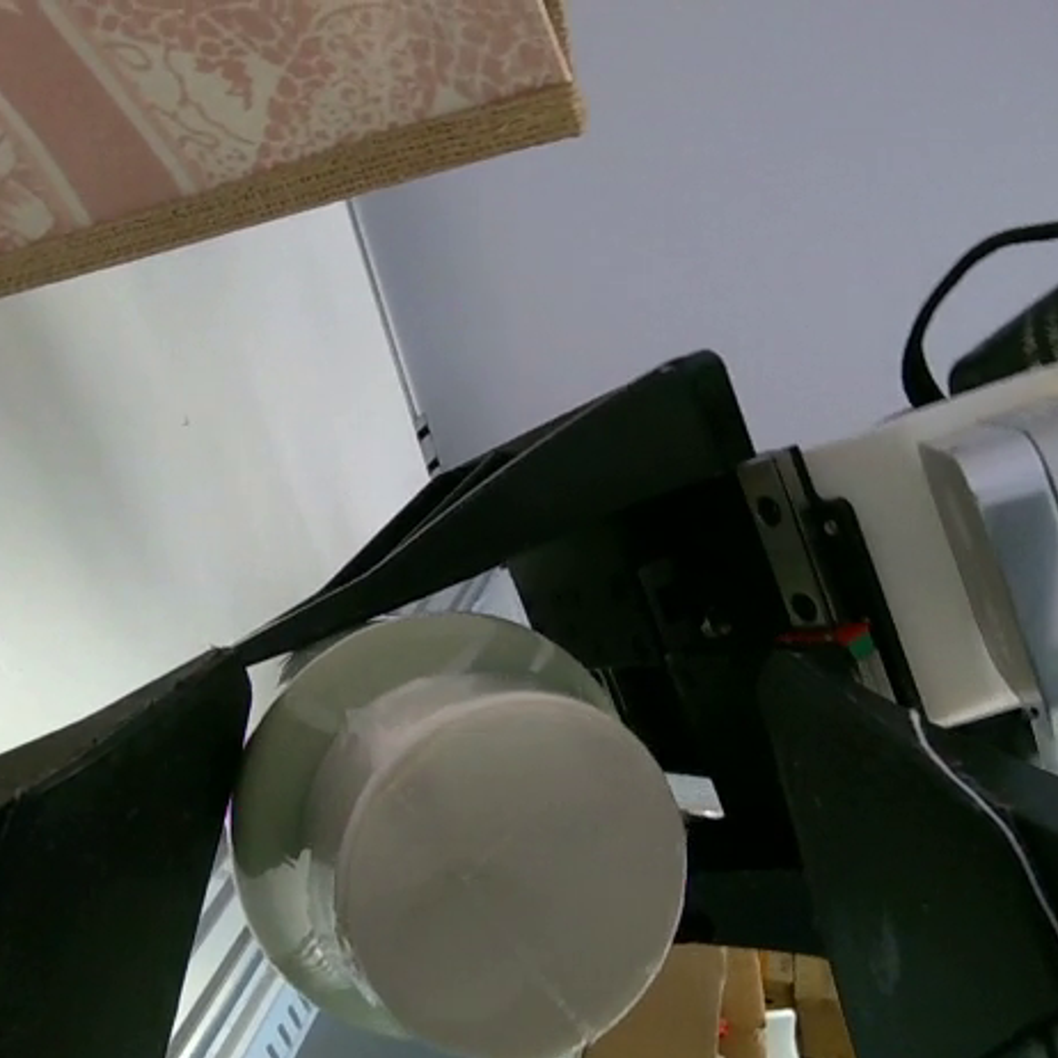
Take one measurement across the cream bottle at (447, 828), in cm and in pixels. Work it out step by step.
True size ≈ 6.9 cm
Edges: (243, 768), (682, 898)
Size in pixels = sqrt((682 - 243)^2 + (898 - 768)^2) = 458 px
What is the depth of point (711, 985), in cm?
101.6
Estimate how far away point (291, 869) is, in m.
0.14
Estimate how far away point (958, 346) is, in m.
0.62
